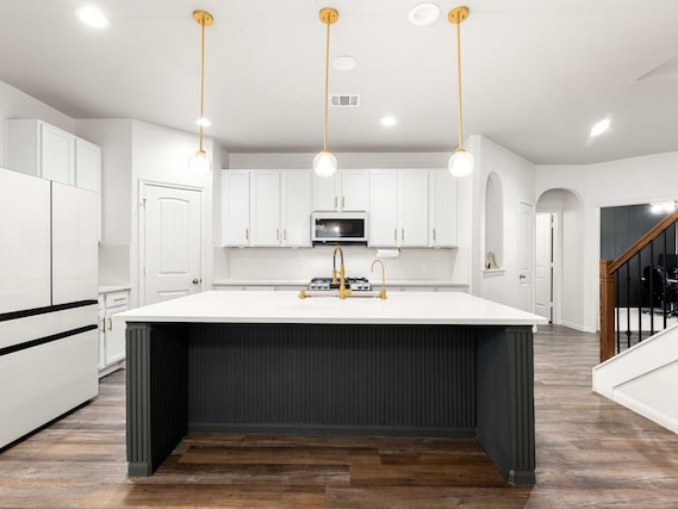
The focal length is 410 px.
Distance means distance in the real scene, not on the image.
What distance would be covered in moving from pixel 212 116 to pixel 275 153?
1487 mm

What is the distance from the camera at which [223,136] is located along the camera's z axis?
16.0ft

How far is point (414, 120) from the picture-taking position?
14.3 feet

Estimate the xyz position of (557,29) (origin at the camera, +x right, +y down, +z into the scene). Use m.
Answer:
(1.37, -1.42, 2.66)

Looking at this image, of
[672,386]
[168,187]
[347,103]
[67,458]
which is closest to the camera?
[67,458]

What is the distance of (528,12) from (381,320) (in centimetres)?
202

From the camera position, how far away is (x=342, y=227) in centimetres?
518

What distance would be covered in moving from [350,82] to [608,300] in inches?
116

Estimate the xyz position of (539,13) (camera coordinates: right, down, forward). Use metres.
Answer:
(1.18, -1.42, 2.49)

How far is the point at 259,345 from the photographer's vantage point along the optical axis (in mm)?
2577

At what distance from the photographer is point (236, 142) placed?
16.9 feet

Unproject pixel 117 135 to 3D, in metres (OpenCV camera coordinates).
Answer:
(-2.31, -1.24, 4.25)

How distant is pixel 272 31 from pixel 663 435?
3600 mm

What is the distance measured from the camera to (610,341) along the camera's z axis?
12.2 ft

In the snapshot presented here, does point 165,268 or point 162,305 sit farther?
point 165,268

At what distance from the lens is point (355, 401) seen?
8.55 ft

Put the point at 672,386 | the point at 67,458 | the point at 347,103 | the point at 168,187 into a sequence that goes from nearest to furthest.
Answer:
the point at 67,458, the point at 672,386, the point at 347,103, the point at 168,187

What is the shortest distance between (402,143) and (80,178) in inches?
140

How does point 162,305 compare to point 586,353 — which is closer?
point 162,305

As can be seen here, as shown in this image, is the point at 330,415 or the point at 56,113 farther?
the point at 56,113

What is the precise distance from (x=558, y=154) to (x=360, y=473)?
528 cm

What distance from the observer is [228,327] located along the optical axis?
8.44 feet

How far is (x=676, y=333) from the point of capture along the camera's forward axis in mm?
2794
